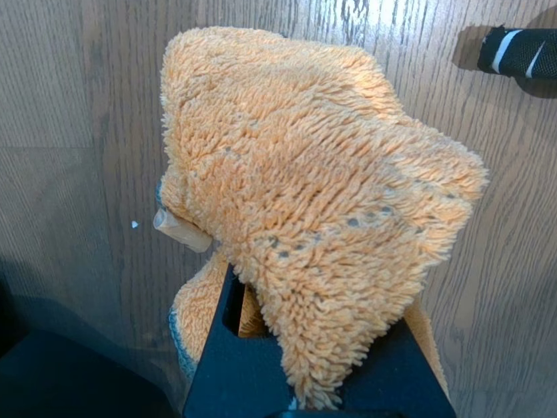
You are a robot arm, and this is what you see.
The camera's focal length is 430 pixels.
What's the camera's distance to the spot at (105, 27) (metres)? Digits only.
0.372

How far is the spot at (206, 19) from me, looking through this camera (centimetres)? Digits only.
36.9

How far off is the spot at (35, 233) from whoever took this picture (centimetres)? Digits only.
45.6

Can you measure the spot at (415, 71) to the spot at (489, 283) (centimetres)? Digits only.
24.8

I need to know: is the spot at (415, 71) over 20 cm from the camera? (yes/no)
yes

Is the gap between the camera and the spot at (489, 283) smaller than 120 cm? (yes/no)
yes

